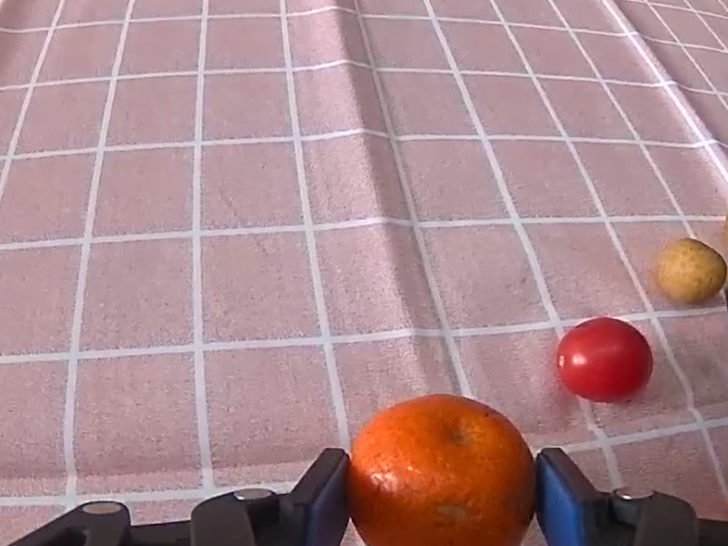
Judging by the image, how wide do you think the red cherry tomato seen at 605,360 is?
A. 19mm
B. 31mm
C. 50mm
B
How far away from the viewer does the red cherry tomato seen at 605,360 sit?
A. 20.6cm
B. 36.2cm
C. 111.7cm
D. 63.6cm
A
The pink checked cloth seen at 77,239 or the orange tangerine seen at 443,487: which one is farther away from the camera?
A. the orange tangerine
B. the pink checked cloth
B
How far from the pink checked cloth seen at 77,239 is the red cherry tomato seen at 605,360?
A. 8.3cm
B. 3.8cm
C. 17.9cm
C
